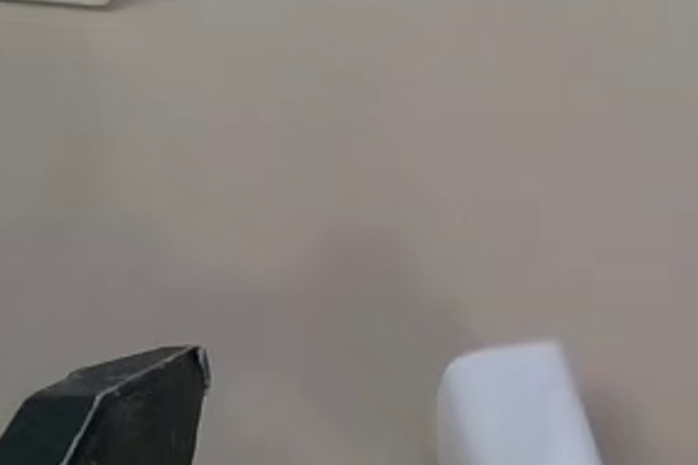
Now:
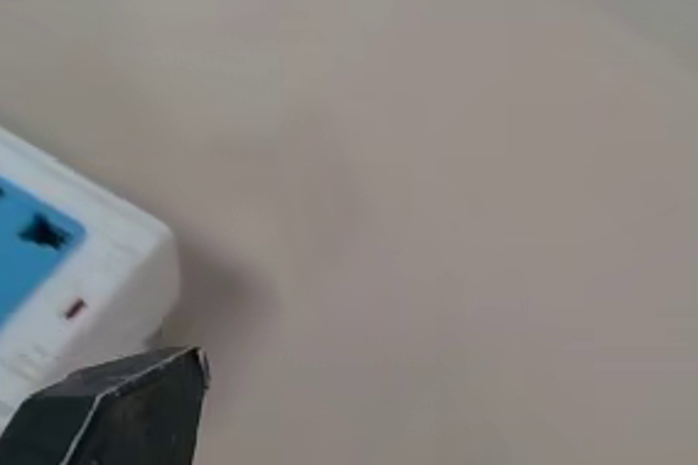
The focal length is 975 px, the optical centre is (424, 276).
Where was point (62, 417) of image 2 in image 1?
on the gripper
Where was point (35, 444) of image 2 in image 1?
on the gripper
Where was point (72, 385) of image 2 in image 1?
on the gripper
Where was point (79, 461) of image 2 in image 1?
on the gripper
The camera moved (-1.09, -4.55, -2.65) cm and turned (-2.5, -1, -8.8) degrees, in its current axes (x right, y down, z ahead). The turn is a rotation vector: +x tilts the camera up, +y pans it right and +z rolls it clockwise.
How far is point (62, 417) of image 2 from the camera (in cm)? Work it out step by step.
Same point in image 1: it moves with the camera, so can't triangulate
Estimated depth ~ 7.4 cm
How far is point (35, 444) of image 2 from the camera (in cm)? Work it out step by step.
Same point in image 1: it moves with the camera, so can't triangulate
Estimated depth ~ 7.1 cm
